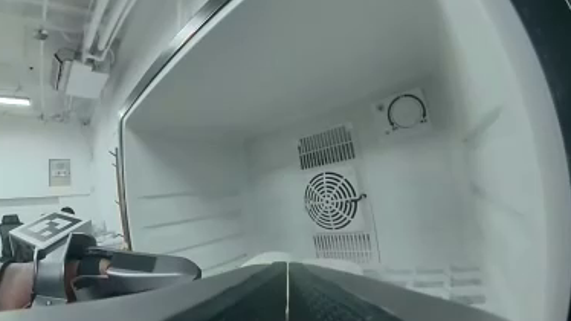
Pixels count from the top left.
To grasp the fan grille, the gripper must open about 79 mm.
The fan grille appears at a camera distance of 300 mm.
